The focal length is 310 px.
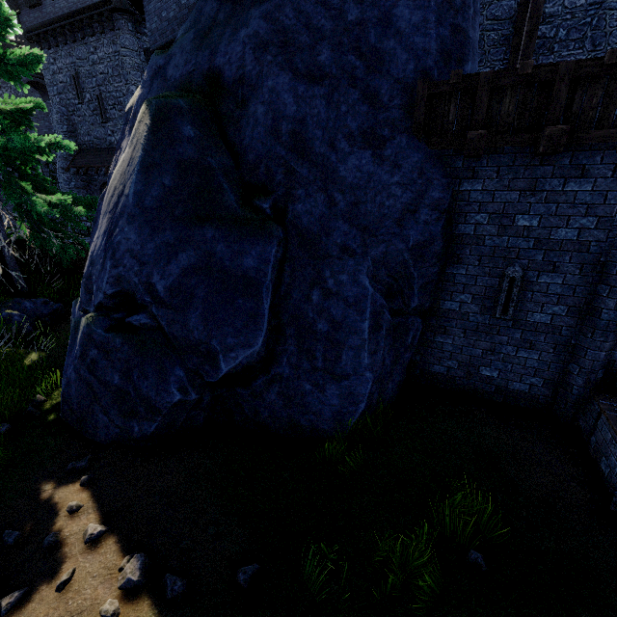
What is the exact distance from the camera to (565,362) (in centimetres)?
570

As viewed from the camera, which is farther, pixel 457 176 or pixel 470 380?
pixel 470 380

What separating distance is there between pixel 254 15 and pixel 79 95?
2491 cm

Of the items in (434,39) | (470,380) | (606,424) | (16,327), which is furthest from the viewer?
(16,327)

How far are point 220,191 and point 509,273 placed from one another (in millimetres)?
5372

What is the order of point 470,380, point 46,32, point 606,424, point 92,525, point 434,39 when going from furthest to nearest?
point 46,32 → point 470,380 → point 434,39 → point 606,424 → point 92,525

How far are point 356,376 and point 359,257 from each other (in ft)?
6.93

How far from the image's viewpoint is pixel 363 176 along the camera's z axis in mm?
5426

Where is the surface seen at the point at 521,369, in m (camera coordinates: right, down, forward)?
(4.17, 1.20, 6.05)

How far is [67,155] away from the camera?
81.5ft

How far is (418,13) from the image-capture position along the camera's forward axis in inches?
211

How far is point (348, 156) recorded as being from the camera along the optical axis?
17.8 ft

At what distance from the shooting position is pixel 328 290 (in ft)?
18.0

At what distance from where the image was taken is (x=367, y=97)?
539cm

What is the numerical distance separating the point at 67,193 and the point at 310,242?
401 inches

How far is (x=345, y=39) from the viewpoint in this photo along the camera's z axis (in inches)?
212

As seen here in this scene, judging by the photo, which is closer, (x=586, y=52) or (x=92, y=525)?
(x=92, y=525)

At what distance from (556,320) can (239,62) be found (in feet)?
25.7

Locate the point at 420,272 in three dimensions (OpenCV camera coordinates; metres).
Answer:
(2.10, -0.68, 5.78)

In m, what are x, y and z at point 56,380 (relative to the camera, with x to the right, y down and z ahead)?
(-6.14, 1.75, 7.52)

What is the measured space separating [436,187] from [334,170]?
6.00ft

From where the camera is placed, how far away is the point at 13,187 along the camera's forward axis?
867 centimetres

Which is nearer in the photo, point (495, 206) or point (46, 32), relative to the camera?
point (495, 206)
